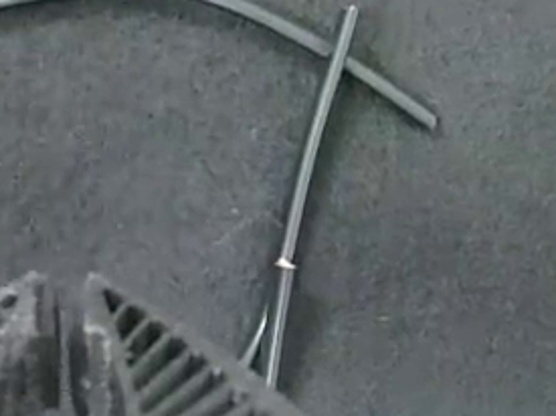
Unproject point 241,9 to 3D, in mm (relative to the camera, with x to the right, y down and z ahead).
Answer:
(-8, -42, 196)

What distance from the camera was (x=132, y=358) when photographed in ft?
0.381

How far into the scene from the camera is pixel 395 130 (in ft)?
0.643

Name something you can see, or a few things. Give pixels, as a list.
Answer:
- thin black cable (304, 180)

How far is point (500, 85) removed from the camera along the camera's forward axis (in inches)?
7.82

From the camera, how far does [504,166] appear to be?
197mm

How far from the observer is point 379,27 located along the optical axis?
0.651 ft

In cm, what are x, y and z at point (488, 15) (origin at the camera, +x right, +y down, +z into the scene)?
(4.3, -4.0, 20.0)

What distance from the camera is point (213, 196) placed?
191 mm

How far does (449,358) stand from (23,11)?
0.114m

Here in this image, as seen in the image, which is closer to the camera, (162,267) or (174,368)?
(174,368)

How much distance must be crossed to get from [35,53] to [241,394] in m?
0.111

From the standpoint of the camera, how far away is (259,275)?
0.190m

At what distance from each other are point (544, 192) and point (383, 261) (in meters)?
0.035

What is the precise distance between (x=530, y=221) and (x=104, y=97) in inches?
3.55

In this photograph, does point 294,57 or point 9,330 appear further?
point 294,57

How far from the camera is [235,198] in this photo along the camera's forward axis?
0.192m
